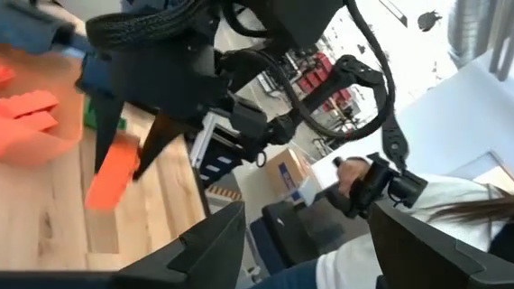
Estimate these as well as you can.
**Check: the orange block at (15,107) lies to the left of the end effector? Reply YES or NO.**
YES

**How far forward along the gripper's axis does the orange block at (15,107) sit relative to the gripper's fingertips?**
About 23.2 centimetres

